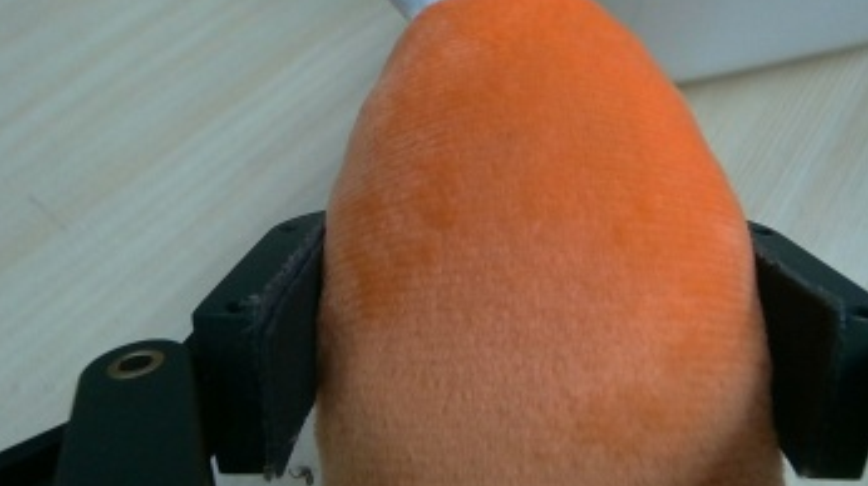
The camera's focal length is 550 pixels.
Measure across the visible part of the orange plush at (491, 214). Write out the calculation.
True size ≈ 6.3 cm
Endpoints: (327, 214), (741, 214)
Apparent size = 741 − 327 = 414 px
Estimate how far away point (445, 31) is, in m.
0.087
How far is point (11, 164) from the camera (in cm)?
17.6
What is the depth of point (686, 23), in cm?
17.2
